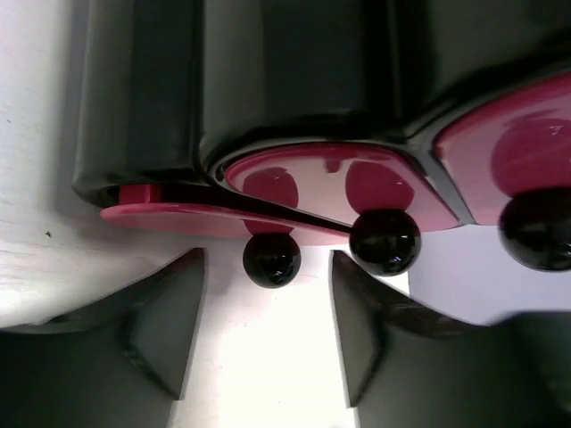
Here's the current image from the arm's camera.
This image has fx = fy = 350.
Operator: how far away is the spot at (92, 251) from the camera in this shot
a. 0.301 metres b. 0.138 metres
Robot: b
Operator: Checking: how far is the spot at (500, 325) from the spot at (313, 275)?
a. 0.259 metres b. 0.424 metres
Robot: a
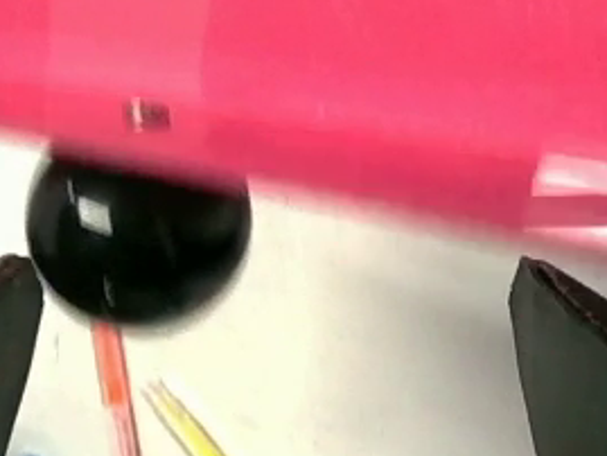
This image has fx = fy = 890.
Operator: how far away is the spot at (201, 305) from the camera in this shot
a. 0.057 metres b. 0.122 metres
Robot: b
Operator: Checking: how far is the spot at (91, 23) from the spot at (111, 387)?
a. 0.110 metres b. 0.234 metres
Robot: b
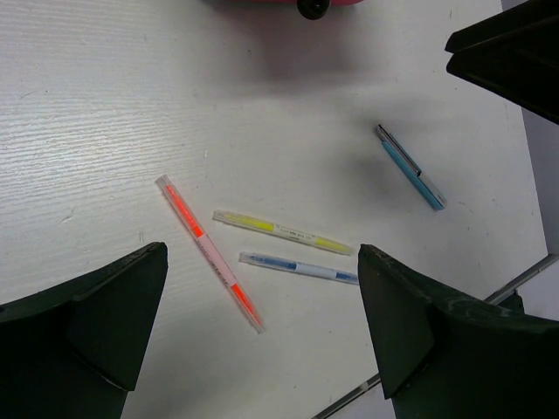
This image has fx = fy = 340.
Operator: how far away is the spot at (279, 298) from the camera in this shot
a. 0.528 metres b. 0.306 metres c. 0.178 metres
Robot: b
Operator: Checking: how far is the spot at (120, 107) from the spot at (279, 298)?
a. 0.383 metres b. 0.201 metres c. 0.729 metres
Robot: b
